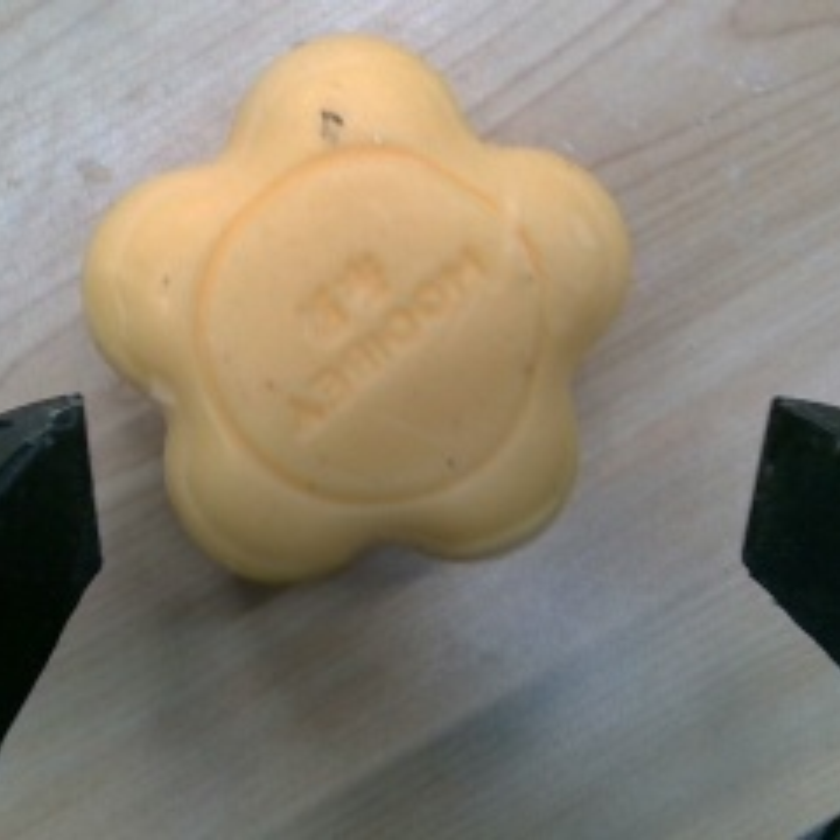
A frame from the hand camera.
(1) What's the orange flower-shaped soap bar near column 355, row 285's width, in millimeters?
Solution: 58 millimeters
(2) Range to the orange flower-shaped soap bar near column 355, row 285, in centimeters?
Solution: 7.8 centimeters
